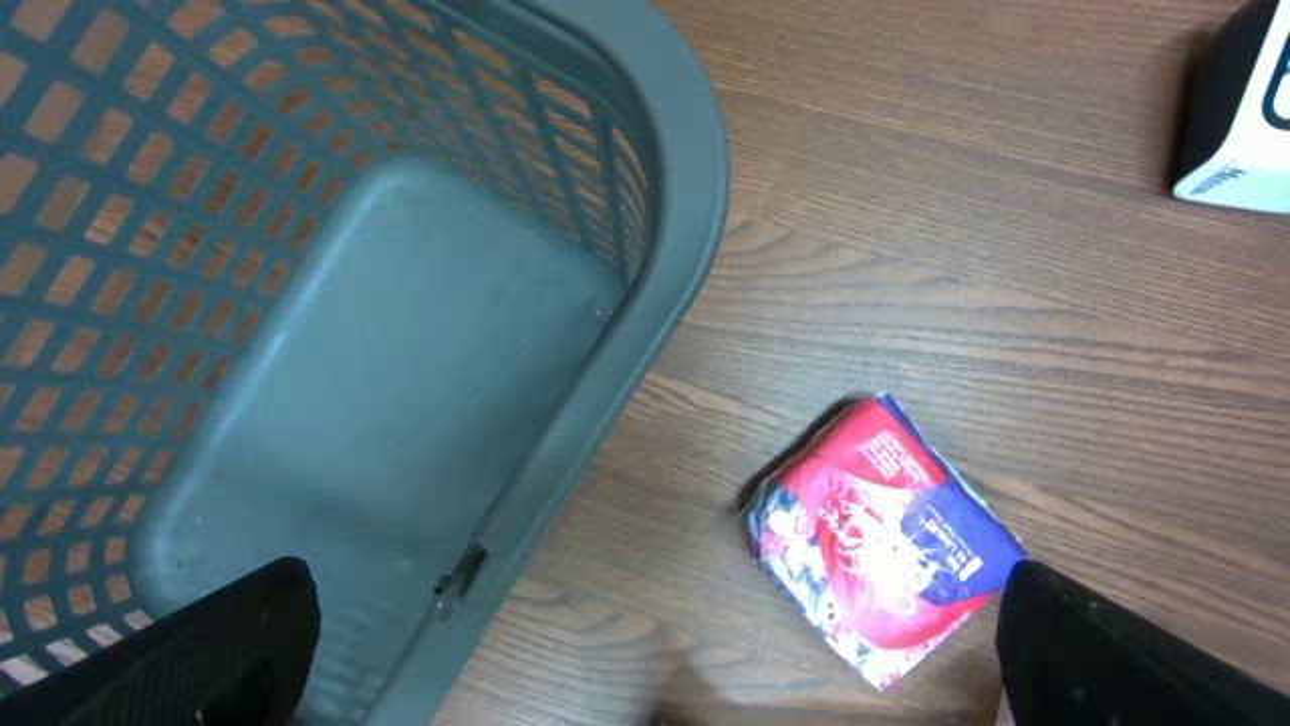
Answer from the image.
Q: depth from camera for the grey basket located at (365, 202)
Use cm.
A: Roughly 45.7 centimeters
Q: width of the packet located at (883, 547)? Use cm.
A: Roughly 12.1 centimeters
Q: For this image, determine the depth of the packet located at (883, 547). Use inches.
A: Roughly 14.8 inches
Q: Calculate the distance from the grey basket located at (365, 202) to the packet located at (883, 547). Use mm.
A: Roughly 406 millimeters
